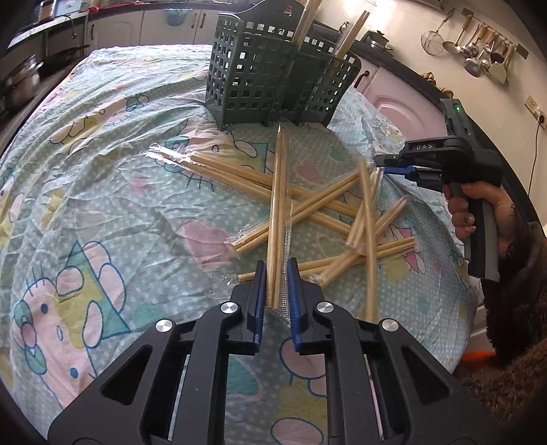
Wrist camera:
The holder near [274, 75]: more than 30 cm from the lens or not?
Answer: nope
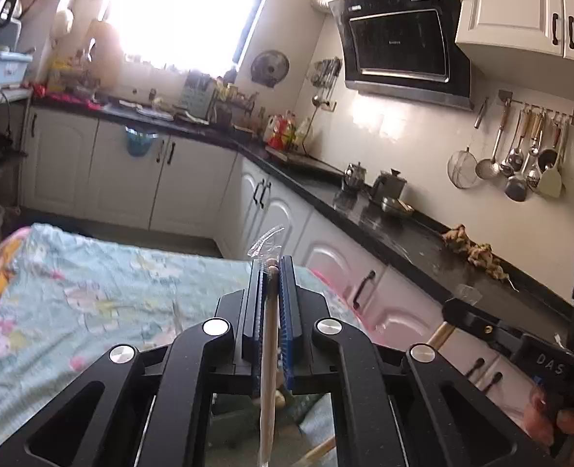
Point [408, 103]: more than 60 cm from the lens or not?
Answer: yep
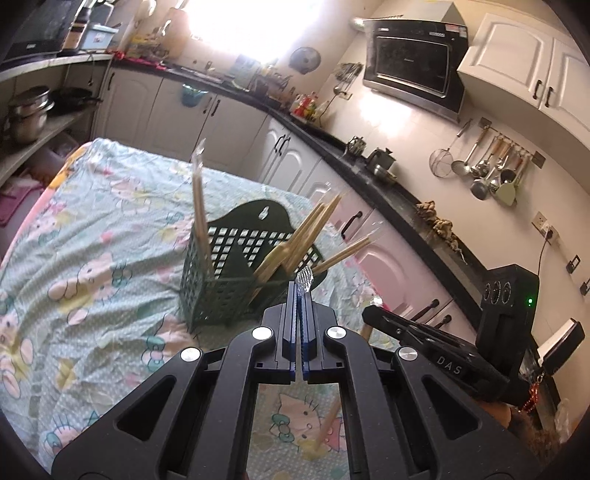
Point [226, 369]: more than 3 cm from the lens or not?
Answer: yep
